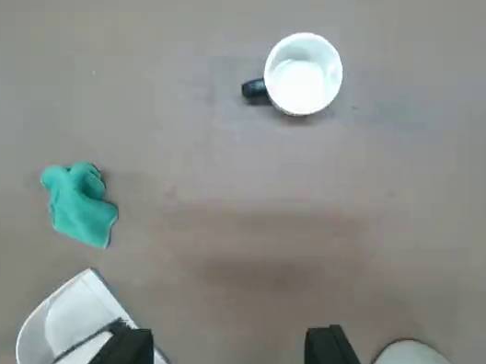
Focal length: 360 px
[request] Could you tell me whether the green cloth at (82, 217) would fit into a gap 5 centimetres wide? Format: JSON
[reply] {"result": false}
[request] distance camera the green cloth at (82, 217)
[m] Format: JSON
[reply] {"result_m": 0.510}
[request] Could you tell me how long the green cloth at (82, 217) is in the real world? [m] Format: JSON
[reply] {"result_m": 0.120}
